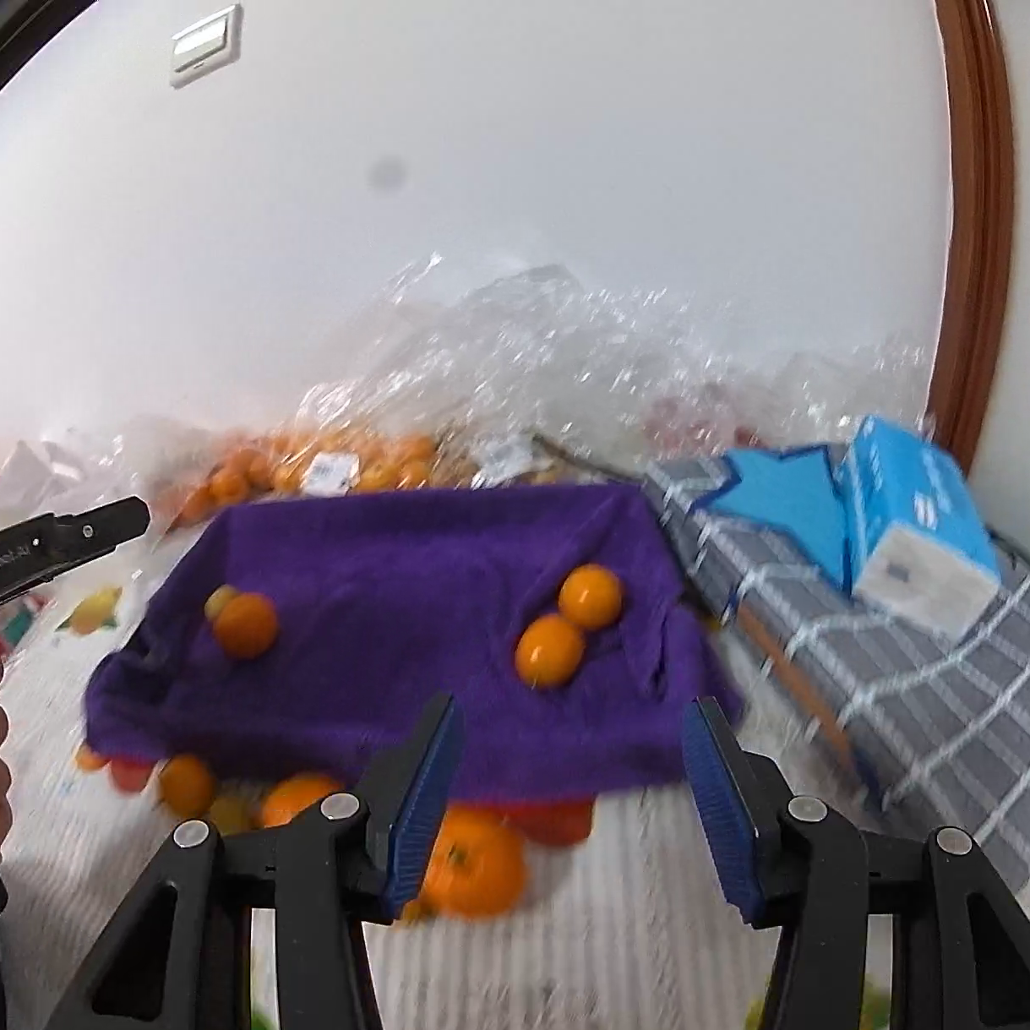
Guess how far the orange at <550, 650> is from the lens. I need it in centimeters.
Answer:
25
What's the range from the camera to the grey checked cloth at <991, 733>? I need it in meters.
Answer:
0.20
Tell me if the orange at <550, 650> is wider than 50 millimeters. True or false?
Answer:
False
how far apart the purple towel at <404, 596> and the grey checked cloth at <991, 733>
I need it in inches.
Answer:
14
